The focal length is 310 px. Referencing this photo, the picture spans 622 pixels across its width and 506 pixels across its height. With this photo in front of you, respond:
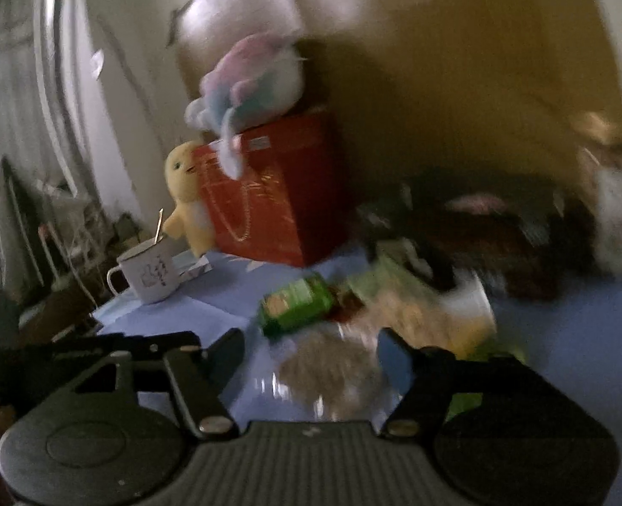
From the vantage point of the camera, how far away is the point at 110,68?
562 millimetres

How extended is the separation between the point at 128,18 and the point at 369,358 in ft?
3.036

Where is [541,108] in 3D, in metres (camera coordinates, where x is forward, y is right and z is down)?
(0.251, 0.252, -0.159)

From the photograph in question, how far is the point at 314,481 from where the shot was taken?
42mm

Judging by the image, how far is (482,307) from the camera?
0.614ft

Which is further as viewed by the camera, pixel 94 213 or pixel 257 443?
pixel 94 213

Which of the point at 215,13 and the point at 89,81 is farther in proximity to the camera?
the point at 89,81

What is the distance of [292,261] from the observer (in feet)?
1.408

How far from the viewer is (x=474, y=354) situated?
0.575 feet

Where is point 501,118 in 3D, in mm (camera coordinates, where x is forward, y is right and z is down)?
(288, 216, -153)

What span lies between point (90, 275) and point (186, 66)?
0.528 m

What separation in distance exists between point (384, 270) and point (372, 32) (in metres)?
0.299

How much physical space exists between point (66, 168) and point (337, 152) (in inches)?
39.99

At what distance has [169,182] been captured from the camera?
1.733 feet

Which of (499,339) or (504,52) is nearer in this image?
(499,339)

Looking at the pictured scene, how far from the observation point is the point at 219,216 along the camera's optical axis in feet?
1.631

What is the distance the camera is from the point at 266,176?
38.7cm

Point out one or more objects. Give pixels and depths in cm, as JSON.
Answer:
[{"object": "green biscuit packet", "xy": [296, 305], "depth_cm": 28.0}]
